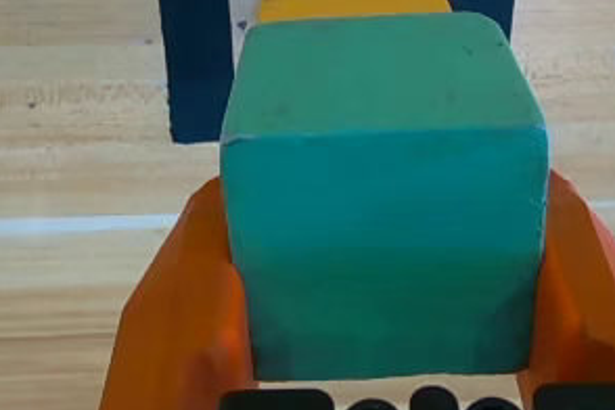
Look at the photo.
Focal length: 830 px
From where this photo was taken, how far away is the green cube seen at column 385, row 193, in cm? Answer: 11 centimeters
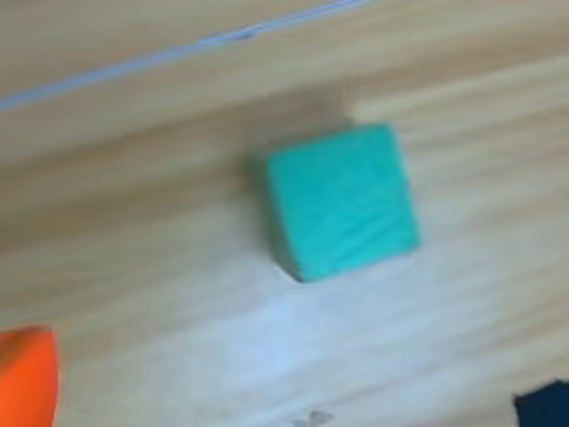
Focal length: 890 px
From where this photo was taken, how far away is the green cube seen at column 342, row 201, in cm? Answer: 27 centimeters
